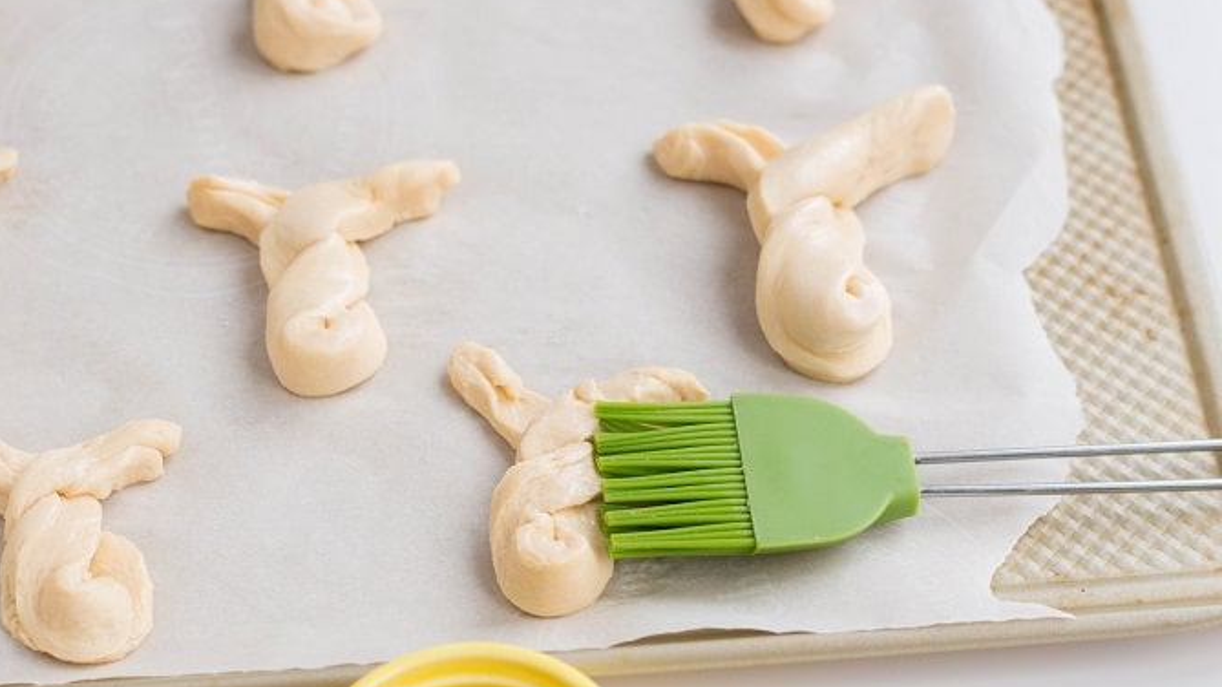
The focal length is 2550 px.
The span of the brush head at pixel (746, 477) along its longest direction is 7.0 cm.
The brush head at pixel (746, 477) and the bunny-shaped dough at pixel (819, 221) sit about 8.4 cm from each other.
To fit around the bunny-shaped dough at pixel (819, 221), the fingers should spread 6.7 cm.
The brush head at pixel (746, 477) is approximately 3.5 cm in width.
